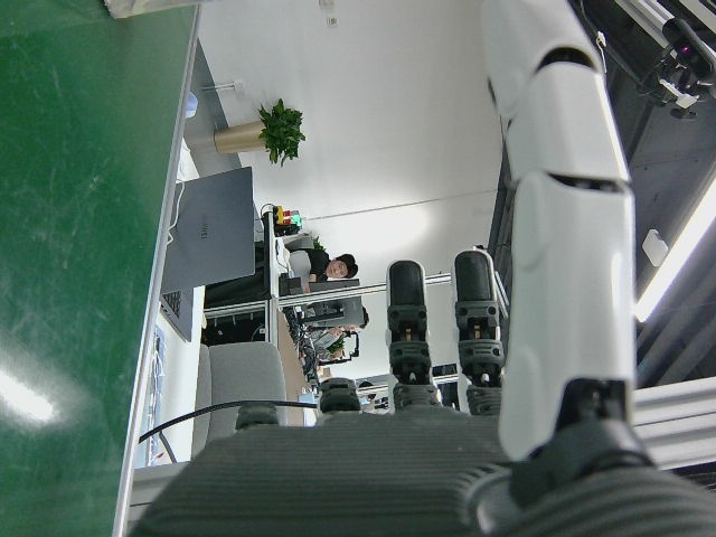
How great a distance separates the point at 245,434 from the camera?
11.7 centimetres

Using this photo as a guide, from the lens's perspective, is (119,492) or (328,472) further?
(119,492)

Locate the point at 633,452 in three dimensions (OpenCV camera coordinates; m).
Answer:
(0.048, 0.032, 0.091)

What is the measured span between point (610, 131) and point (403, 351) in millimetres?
133

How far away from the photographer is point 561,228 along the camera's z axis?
10.6 centimetres

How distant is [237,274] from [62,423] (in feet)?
2.697

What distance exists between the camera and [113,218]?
0.327m

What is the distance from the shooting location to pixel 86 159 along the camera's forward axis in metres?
0.302

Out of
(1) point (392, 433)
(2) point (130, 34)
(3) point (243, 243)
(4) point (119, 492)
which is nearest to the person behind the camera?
(1) point (392, 433)

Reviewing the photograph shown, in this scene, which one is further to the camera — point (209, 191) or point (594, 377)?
point (209, 191)

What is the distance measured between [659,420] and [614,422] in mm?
393

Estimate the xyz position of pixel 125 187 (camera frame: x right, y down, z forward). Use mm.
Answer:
(-160, -58, 355)

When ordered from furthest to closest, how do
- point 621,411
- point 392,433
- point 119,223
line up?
point 119,223 > point 392,433 > point 621,411

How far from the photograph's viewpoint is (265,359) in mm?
1775

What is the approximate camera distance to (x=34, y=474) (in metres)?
0.213

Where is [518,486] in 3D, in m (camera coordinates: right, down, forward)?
(0.031, 0.042, 0.101)

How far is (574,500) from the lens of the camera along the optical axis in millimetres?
88

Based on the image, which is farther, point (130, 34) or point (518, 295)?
point (130, 34)

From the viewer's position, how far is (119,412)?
29.9 centimetres

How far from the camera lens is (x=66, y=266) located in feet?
0.862

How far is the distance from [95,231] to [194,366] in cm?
102.7

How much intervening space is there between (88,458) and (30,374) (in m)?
0.063

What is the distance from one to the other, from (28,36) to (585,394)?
0.306 m
